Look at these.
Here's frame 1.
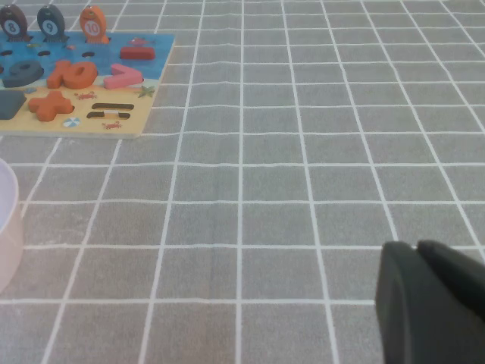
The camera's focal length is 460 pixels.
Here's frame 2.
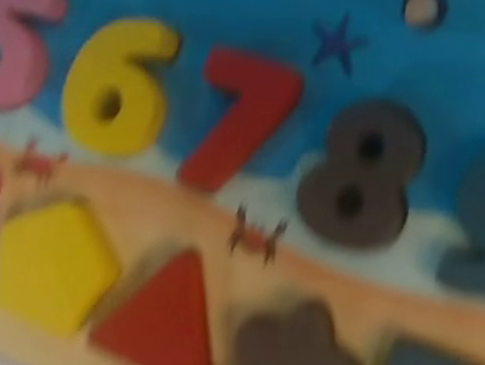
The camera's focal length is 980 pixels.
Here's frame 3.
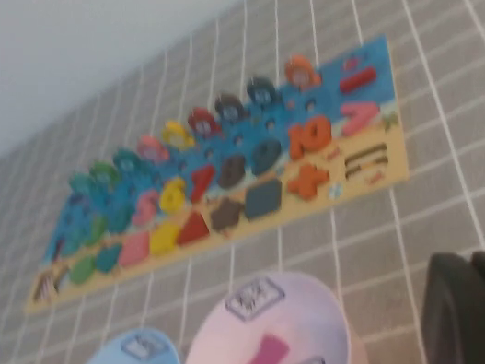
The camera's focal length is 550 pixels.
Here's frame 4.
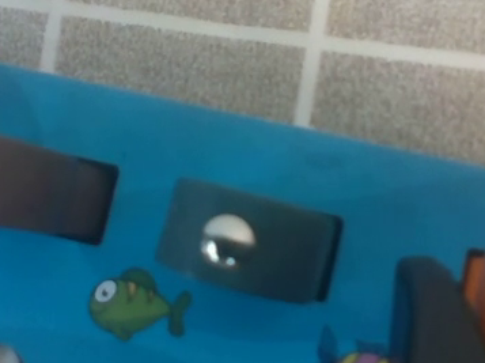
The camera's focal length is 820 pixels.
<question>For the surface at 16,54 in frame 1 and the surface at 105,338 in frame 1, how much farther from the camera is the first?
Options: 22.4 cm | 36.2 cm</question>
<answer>22.4 cm</answer>
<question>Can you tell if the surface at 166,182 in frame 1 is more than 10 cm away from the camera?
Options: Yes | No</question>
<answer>Yes</answer>
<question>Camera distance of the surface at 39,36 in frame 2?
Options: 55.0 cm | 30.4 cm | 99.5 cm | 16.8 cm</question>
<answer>30.4 cm</answer>
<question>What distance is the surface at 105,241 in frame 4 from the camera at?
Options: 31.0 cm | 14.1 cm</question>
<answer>14.1 cm</answer>
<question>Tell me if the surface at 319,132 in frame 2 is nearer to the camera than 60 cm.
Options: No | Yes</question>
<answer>Yes</answer>
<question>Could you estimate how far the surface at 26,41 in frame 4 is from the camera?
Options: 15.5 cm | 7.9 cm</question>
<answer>15.5 cm</answer>
